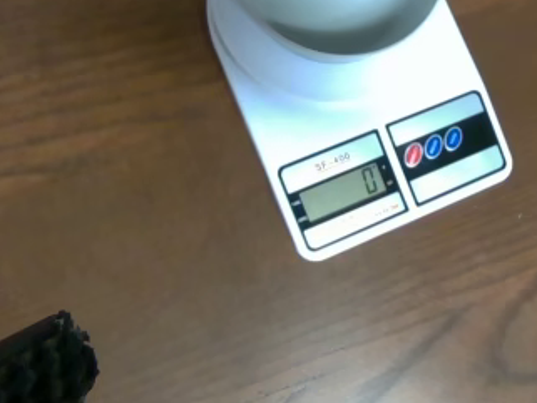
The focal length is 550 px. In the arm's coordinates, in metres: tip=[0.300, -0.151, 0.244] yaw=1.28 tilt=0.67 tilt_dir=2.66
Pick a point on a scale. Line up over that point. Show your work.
Scale: pixel (372, 127)
Going straight down, the gripper lands at: (286, 293)
Offset right in the picture ~ 0.048 m
Offset up in the picture ~ 0.103 m
Picture right, in the arm's axes = (cos(yaw), sin(yaw)) = (cos(1.28), sin(1.28)) = (0.287, 0.958)
Picture up, in the arm's axes = (-sin(yaw), cos(yaw)) = (-0.958, 0.287)
Move = offset right * picture right + offset up * picture up = 0.048 * (0.287, 0.958) + 0.103 * (-0.958, 0.287) = (-0.085, 0.076) m
Target = tip + move = (0.300, -0.151) + (-0.085, 0.076) = (0.215, -0.075) m
Distance to move = sqrt((-0.085)**2 + 0.076**2) = 0.114 m
Lined up before the move (within 0.02 m)? 0.114 >= 0.02, so no
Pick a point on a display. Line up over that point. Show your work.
Display: pixel (357, 186)
Going straight down, the gripper lands at: (286, 293)
Offset right in the picture ~ 0.040 m
Offset up in the picture ~ 0.066 m
Picture right, in the arm's axes = (cos(yaw), sin(yaw)) = (cos(1.28), sin(1.28)) = (0.287, 0.958)
Picture up, in the arm's axes = (-sin(yaw), cos(yaw)) = (-0.958, 0.287)
Move = offset right * picture right + offset up * picture up = 0.040 * (0.287, 0.958) + 0.066 * (-0.958, 0.287) = (-0.052, 0.057) m
Target = tip + move = (0.300, -0.151) + (-0.052, 0.057) = (0.248, -0.094) m
Distance to move = sqrt((-0.052)**2 + 0.057**2) = 0.077 m
Lined up before the move (within 0.02 m)? 0.077 >= 0.02, so no
